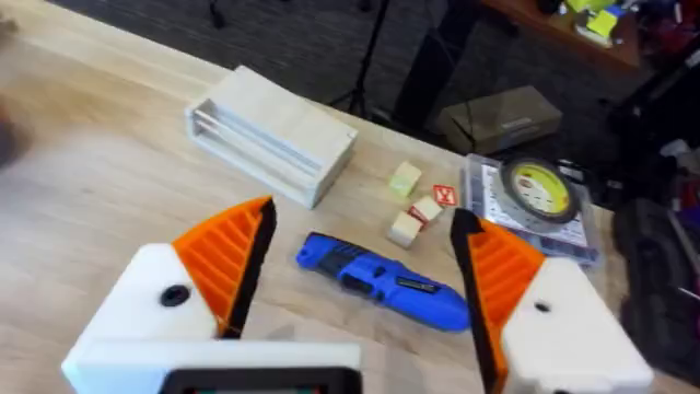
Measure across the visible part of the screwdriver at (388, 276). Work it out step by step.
True size ≈ 4.9 cm
Opposite edges: (377, 303), (396, 261)
Size in the image = √((396 - 377)² + (303 - 261)²) = 46 px
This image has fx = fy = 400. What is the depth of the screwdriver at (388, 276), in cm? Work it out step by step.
Depth = focal length · true size / size in the image = 400 · 4.9 / 46 = 42.6 cm
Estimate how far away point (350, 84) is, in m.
2.005
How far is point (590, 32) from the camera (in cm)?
119.5
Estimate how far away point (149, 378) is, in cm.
10.4
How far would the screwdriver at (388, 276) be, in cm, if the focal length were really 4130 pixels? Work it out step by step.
Depth = focal length · true size / size in the image = 4130 · 4.9 / 46 = 439.9 cm
